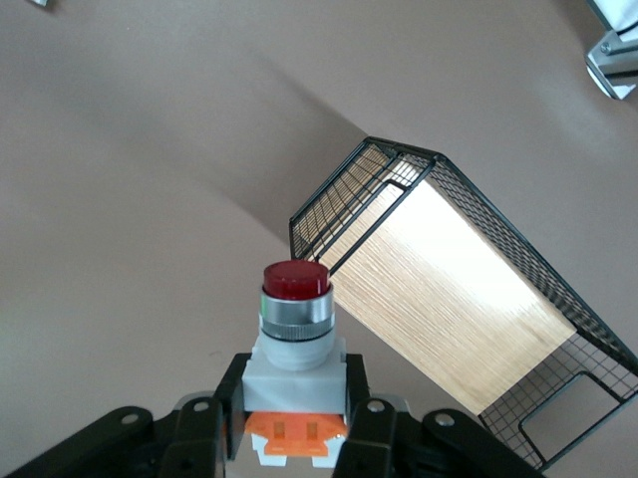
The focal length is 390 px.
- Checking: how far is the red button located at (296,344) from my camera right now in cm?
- 13.3 centimetres
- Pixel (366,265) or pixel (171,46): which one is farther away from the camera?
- pixel (171,46)
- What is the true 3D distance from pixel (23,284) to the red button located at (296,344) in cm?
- 56.5 centimetres
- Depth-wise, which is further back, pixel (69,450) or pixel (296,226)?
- pixel (296,226)
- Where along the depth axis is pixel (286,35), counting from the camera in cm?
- 45.9 centimetres
